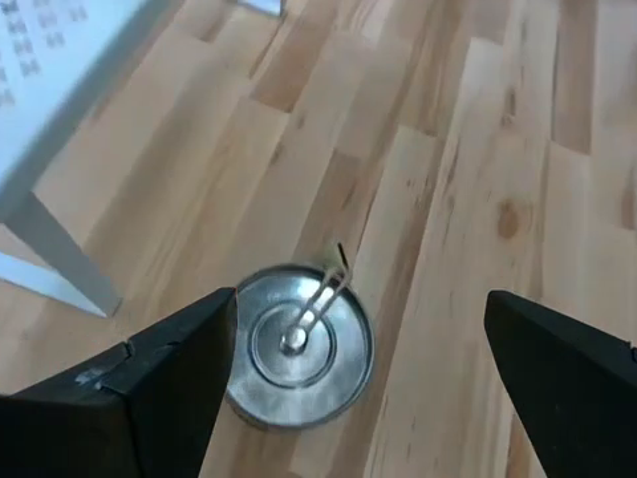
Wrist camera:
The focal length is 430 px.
**Does the spot at pixel (56, 101) or the spot at pixel (612, 129) sit farther from the camera?**
The spot at pixel (612, 129)

**Taking the spot at pixel (569, 329) as the closer one, how much farther is the spot at pixel (190, 214)?**
Around 23.4 cm

**Which of these is closer to the viewer: the spot at pixel (438, 218) or the spot at pixel (405, 89)?**
The spot at pixel (438, 218)

